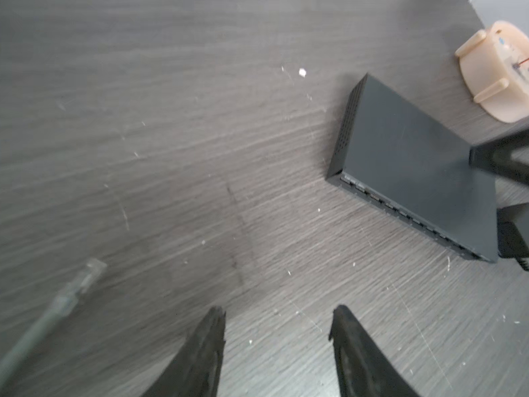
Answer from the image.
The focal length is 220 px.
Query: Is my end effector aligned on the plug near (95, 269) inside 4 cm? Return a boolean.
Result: False
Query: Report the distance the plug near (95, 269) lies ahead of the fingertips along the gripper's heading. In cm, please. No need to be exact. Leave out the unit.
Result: 2
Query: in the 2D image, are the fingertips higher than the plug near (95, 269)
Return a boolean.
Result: False
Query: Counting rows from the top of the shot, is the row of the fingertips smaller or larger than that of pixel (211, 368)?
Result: Smaller
